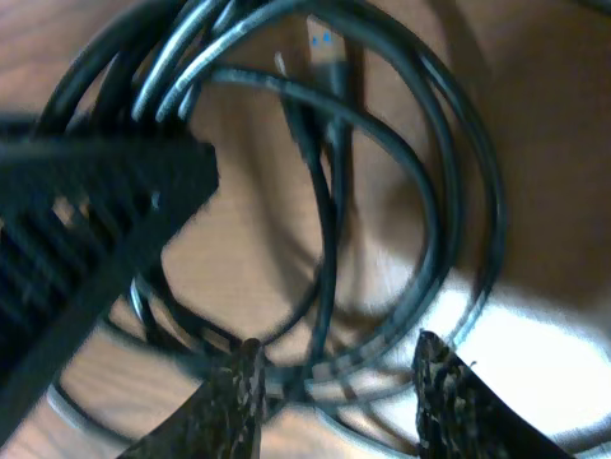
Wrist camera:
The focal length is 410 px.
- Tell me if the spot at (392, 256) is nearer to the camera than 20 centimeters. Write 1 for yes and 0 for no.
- 1
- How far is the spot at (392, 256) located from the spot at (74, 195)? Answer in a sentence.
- The distance from the spot at (392, 256) to the spot at (74, 195) is 8.4 centimeters.
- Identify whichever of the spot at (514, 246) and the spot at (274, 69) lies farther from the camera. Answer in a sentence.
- From the camera's viewpoint, the farther of the spot at (514, 246) and the spot at (274, 69) is the spot at (274, 69).
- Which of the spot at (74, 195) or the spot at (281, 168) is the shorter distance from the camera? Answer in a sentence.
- Of the spot at (74, 195) and the spot at (281, 168), the shallower in depth is the spot at (74, 195).
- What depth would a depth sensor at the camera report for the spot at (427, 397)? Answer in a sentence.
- From where the picture was taken, the spot at (427, 397) is about 8.1 centimeters away.
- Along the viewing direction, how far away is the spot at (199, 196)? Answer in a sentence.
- The depth of the spot at (199, 196) is 9.7 centimeters.
